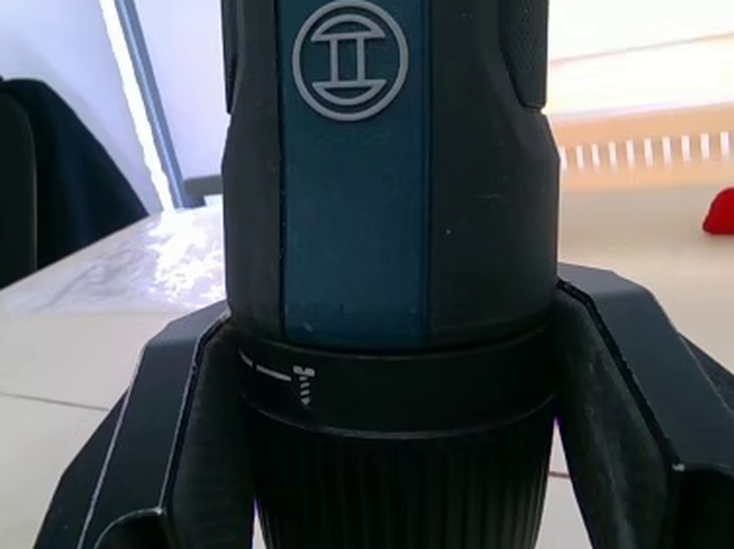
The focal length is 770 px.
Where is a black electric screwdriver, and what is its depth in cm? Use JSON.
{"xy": [391, 163], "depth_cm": 7.5}
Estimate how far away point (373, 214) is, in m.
0.076
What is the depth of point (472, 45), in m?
0.073
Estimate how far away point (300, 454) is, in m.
0.083
